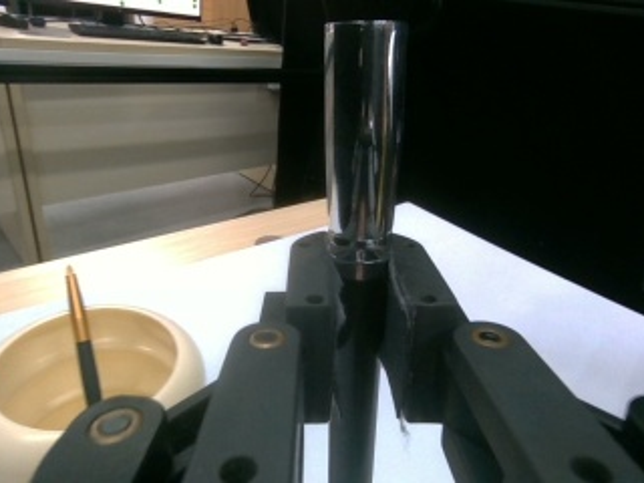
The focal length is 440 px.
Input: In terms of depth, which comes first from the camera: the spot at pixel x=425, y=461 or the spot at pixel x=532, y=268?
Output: The spot at pixel x=425, y=461 is closer to the camera.
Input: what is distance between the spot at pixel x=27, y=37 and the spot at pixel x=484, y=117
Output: I'd say 1211 millimeters.
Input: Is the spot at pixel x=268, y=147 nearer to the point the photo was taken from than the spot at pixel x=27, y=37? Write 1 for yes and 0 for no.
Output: 0
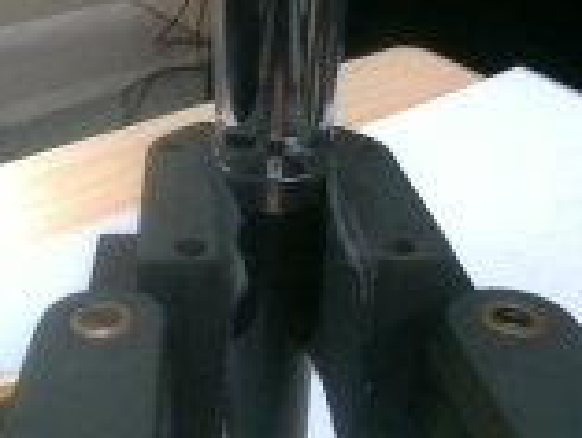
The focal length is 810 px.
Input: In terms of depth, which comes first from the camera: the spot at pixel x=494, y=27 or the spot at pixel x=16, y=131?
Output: The spot at pixel x=494, y=27 is closer to the camera.
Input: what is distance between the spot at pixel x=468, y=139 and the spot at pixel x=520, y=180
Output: I'd say 48 millimeters.
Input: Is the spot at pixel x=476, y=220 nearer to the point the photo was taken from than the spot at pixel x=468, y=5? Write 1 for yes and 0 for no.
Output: 1
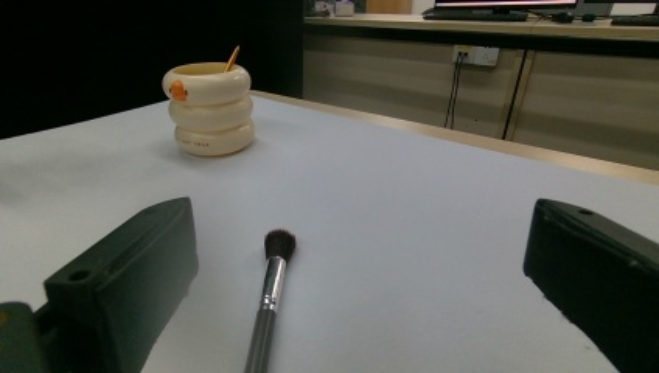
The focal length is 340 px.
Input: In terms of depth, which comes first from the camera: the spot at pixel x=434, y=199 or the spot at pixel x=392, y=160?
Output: The spot at pixel x=434, y=199 is closer to the camera.
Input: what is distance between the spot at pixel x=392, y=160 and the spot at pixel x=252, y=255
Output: I'd say 217 millimeters.
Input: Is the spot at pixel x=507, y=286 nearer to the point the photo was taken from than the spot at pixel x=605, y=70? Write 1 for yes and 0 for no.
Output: 1
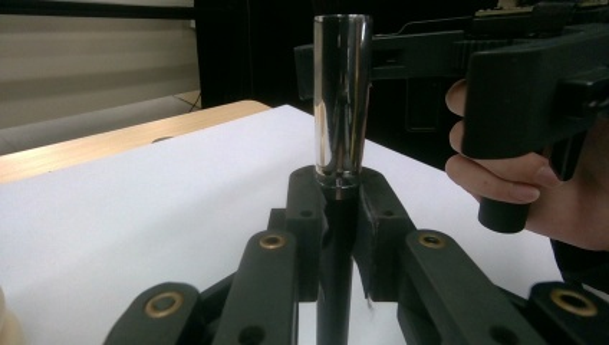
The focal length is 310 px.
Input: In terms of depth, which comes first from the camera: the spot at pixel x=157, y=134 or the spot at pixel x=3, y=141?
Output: The spot at pixel x=157, y=134 is closer to the camera.
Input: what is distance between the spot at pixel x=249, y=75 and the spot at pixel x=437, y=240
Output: I'd say 1507 millimeters.
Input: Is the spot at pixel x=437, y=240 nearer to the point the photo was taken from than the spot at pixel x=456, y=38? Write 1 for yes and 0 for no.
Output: 1
